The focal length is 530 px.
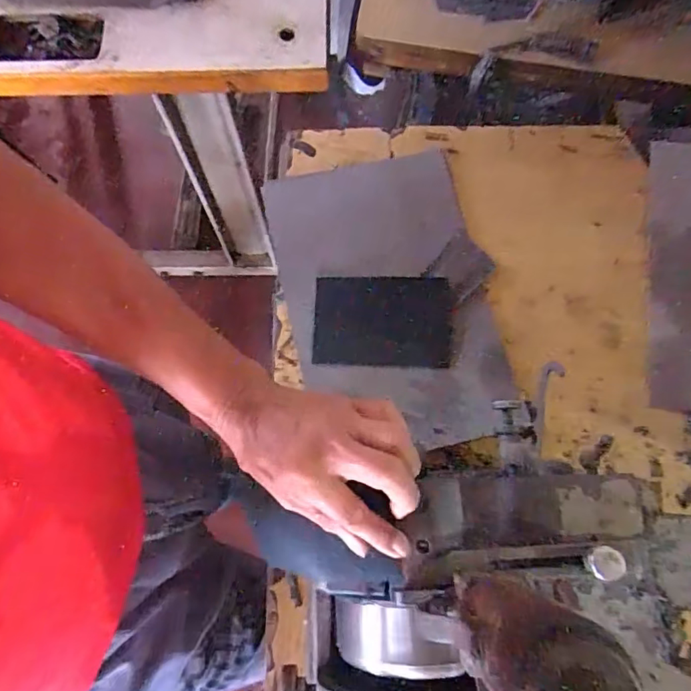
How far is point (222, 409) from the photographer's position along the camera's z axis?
35.2 centimetres

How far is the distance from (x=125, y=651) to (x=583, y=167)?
62.7cm

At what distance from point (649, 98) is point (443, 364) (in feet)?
1.658

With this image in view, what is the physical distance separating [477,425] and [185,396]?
27.3 centimetres

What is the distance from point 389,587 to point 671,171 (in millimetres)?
521

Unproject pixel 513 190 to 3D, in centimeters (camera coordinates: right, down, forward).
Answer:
(18.2, -16.9, 57.2)

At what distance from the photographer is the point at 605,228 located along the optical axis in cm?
56.1

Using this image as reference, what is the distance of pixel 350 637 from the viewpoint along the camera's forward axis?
34.1cm

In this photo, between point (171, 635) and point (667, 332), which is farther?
point (667, 332)

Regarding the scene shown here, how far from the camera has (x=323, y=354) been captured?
0.521 m

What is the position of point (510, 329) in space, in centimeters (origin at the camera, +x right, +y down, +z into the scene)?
(16.8, -1.7, 53.5)

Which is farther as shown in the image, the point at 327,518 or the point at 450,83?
the point at 450,83

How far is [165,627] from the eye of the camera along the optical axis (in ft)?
1.453

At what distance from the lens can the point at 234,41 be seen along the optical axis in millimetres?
665

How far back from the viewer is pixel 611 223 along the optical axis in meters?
0.561

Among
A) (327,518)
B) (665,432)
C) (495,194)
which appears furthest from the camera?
(495,194)

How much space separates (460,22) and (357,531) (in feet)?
2.214

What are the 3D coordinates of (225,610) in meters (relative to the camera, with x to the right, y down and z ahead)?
(-0.114, 0.253, 0.502)

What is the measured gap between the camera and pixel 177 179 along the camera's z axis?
4.553 feet

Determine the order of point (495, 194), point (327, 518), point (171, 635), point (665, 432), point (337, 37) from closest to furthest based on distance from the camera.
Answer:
1. point (327, 518)
2. point (171, 635)
3. point (665, 432)
4. point (495, 194)
5. point (337, 37)

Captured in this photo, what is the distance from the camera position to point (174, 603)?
0.457 meters

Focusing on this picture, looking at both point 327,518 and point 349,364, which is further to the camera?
point 349,364

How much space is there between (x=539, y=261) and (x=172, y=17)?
548 millimetres
